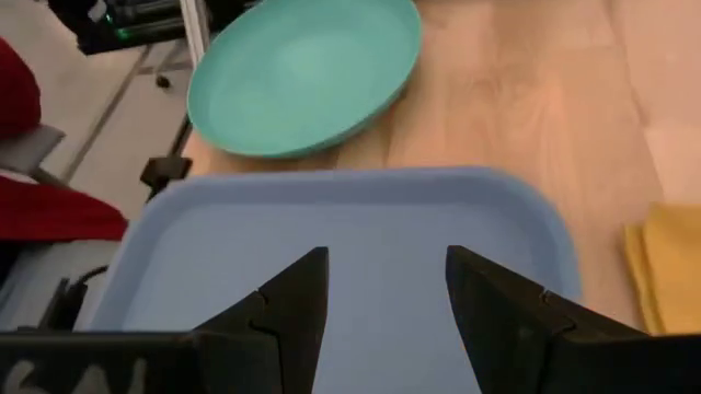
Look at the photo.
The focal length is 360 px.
Sliding the cloth at (663, 241) straight sideways out of the frame, which way is the shorter trip, left or right?
Answer:
Right.
Would the blue tray at (227, 228) be on the right or left hand side of a person facing the camera head-on?
Answer:
Right.
If you had to point to where the cloth at (663, 241) is, would you point right or left of centre?
Answer:
Right.
